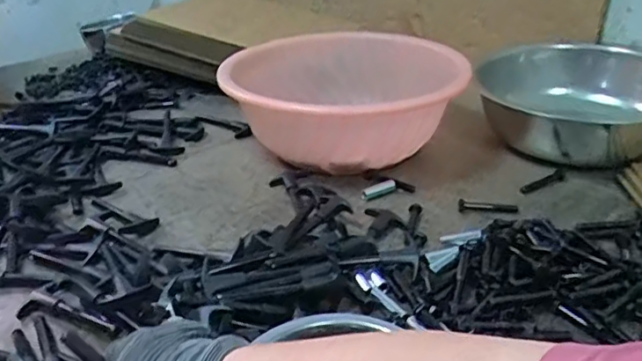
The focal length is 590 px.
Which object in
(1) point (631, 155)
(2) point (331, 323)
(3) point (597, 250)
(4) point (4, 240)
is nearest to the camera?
(2) point (331, 323)

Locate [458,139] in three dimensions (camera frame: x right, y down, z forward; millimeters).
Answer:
(240, -71, 1026)

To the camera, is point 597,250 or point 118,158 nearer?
point 597,250

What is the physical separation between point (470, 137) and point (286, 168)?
366 millimetres

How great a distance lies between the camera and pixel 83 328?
60.4 centimetres

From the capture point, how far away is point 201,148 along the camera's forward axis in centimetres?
99.1

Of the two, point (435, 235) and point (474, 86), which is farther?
point (474, 86)

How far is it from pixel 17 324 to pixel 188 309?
223 millimetres

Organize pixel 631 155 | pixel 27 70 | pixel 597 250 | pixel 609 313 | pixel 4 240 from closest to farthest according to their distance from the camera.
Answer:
pixel 609 313 < pixel 597 250 < pixel 4 240 < pixel 631 155 < pixel 27 70

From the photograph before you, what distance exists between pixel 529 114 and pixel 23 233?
0.725 metres

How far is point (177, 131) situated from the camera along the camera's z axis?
3.357 ft

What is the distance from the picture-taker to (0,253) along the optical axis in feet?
2.378

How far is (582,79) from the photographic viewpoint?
114.9 cm

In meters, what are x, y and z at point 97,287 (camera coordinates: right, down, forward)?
(-0.238, 0.114, 0.626)

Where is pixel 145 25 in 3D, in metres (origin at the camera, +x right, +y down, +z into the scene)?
(-0.359, -0.318, 1.203)

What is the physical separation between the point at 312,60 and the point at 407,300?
0.577 m

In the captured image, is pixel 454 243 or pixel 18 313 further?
pixel 454 243

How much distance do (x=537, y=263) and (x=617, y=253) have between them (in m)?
0.126

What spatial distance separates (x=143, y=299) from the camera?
608mm

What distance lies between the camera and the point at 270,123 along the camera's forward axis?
2.777 ft

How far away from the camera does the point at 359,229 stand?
74.8cm

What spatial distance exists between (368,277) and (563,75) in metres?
0.700

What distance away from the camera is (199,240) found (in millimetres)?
734
